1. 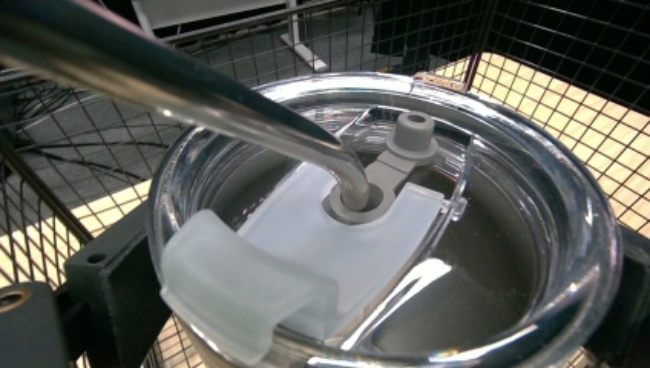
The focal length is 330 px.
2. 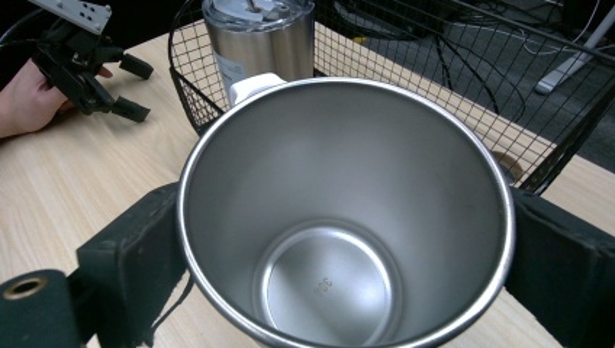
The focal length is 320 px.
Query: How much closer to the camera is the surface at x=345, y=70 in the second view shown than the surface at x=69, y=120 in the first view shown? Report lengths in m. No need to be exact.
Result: 1.0 meters
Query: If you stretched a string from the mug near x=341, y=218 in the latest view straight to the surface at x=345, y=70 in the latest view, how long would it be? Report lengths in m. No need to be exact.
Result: Around 0.4 meters
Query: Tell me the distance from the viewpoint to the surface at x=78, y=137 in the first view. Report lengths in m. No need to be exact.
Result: Around 1.4 meters
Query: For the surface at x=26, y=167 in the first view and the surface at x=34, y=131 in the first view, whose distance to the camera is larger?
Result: The surface at x=34, y=131 in the first view
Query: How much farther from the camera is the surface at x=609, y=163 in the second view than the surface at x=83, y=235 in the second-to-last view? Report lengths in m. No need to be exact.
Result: 1.0 meters
